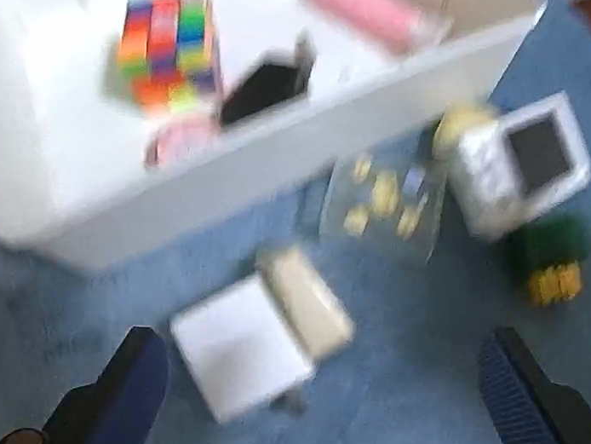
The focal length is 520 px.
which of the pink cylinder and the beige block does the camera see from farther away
the pink cylinder

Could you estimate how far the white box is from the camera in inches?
It's 9.4 inches away.

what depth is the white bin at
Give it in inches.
Close to 10.1 inches.

